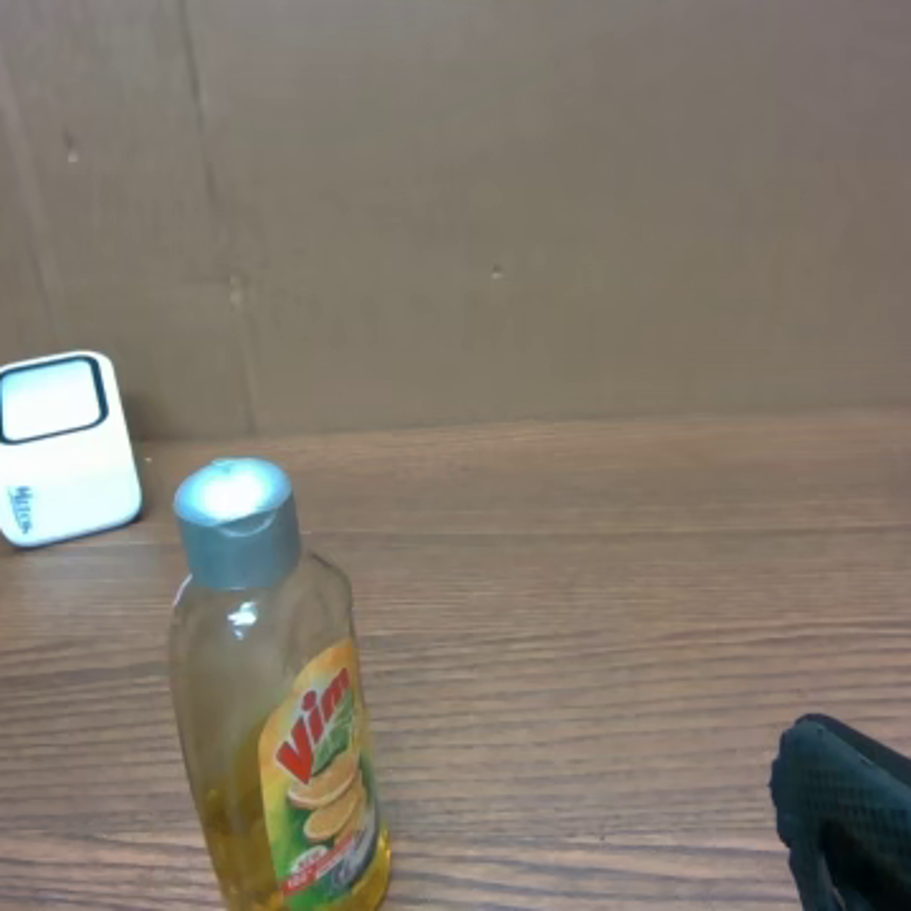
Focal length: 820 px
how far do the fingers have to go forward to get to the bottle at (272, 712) 9.9 cm forward.
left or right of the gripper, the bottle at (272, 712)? Going by the photo, left.
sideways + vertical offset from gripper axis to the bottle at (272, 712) Move 3.1 cm left and 8.4 cm down.
